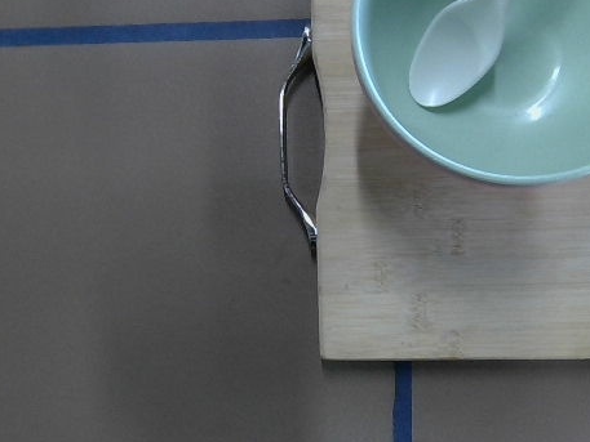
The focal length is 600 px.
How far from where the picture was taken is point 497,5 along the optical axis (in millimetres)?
258

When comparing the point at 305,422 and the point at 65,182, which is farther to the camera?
the point at 65,182

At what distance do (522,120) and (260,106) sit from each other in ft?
0.451

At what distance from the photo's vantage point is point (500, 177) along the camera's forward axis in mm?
229

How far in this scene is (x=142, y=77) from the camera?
1.112ft

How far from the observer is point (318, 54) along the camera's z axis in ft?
1.027

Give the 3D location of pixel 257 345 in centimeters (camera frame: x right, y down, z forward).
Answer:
(-2.0, 6.9, 32.6)

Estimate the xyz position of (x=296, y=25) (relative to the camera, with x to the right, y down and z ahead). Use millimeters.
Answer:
(1, -107, 330)

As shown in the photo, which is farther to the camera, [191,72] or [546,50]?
[191,72]

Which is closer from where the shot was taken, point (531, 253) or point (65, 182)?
point (531, 253)

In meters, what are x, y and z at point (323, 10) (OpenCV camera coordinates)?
(0.015, -0.109, 0.313)

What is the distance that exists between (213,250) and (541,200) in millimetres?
175

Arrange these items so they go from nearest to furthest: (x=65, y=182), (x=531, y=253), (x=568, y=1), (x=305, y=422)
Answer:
(x=568, y=1) < (x=531, y=253) < (x=305, y=422) < (x=65, y=182)

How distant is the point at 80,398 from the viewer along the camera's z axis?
0.336 m

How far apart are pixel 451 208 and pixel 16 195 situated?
242 millimetres

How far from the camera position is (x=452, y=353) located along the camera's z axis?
300mm

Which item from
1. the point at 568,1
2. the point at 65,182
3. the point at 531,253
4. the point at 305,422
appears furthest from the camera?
the point at 65,182

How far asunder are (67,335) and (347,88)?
20.6cm

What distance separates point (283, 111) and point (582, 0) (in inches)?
6.09

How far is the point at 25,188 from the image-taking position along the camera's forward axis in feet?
1.132

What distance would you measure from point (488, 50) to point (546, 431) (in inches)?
7.75

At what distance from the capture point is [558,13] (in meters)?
0.276

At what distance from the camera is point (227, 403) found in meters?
0.327
